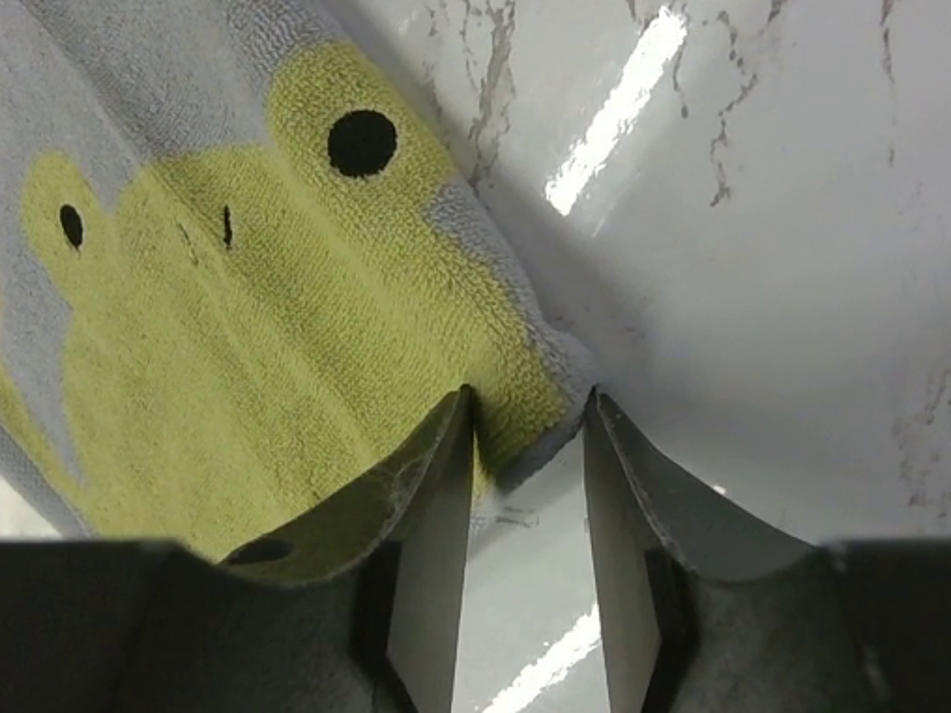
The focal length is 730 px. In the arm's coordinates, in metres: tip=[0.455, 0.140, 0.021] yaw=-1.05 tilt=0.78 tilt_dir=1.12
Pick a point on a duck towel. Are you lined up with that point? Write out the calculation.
Duck towel: pixel (221, 264)
Going straight down, the gripper lands at: (526, 416)
Offset right in the picture ~ -0.092 m
Offset up in the picture ~ 0.023 m
Picture right, in the arm's axes = (cos(yaw), sin(yaw)) = (cos(-1.05), sin(-1.05)) = (0.498, -0.867)
Picture up, in the arm's axes = (-sin(yaw), cos(yaw)) = (0.867, 0.498)
Move = offset right * picture right + offset up * picture up = -0.092 * (0.498, -0.867) + 0.023 * (0.867, 0.498) = (-0.026, 0.091) m
Target = tip + move = (0.455, 0.140) + (-0.026, 0.091) = (0.429, 0.231) m
Length of the move = sqrt((-0.026)**2 + 0.091**2) = 0.095 m
Lined up (within 0.02 m)? 0.095 >= 0.02, so no
